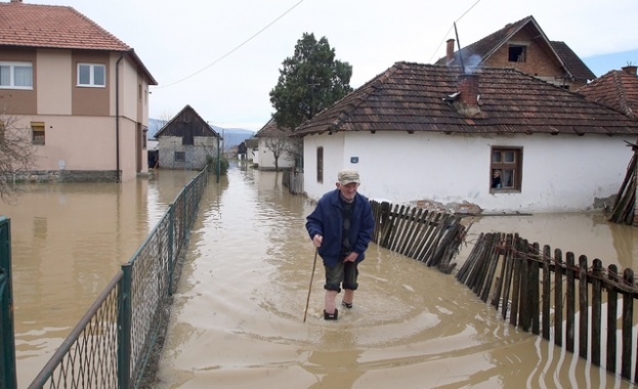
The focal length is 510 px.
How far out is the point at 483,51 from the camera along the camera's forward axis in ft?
96.0

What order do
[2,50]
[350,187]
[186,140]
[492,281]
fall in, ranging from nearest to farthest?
[350,187] < [492,281] < [2,50] < [186,140]

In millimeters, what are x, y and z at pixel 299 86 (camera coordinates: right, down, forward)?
(-1220, -6772, 32250)

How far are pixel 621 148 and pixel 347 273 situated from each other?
46.6 ft

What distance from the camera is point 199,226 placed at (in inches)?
501

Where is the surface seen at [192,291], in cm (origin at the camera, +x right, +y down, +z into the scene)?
(-173, 132, 700)

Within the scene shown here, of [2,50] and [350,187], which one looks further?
[2,50]

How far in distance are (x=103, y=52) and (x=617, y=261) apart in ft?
73.7

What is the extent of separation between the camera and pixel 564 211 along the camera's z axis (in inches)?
637

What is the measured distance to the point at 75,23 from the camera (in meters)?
25.2

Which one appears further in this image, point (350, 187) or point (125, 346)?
point (350, 187)

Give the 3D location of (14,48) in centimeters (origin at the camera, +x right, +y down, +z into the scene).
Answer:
(-1344, -645, 2273)

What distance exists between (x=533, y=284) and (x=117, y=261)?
6466 mm

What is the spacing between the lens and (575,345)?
204 inches

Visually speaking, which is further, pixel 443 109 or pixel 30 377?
pixel 443 109

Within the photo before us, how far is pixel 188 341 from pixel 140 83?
2775 centimetres

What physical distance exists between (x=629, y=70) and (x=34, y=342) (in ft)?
77.4

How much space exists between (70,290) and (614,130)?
15.7 metres

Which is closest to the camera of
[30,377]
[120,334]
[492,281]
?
[120,334]

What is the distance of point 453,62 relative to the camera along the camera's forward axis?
2969 centimetres

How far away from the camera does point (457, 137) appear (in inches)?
600

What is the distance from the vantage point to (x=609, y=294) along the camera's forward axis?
4.61 m

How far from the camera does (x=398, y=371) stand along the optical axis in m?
4.70
